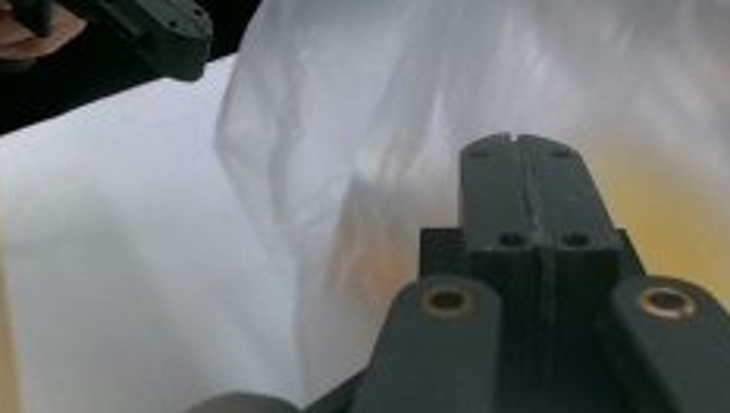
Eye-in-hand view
Q: Which of the surface at (198, 126) or the surface at (549, 405) is the shorter distance from the camera?
A: the surface at (549, 405)
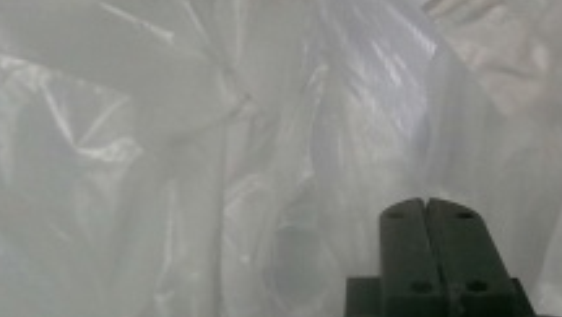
Q: Which of the surface at (420, 222) or the surface at (469, 287) is the shorter distance from the camera?
A: the surface at (469, 287)
